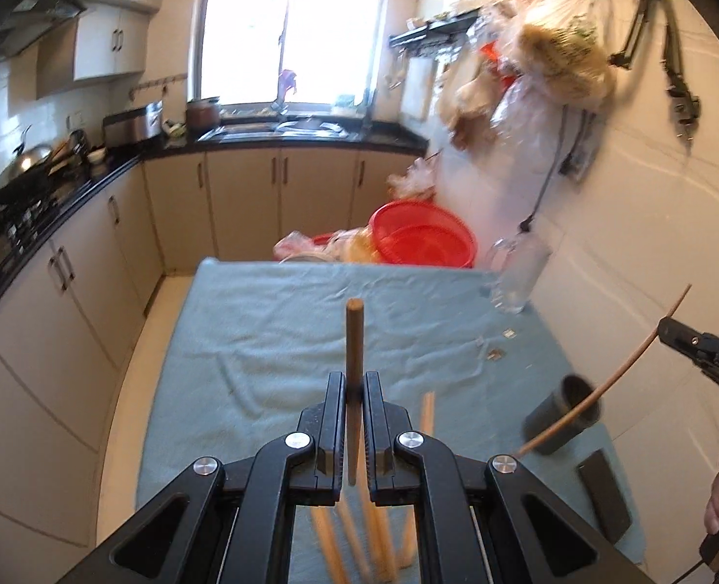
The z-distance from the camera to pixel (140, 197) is 113.9 centimetres.
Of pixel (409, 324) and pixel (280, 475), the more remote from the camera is pixel (409, 324).
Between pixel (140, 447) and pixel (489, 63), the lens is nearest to pixel (489, 63).
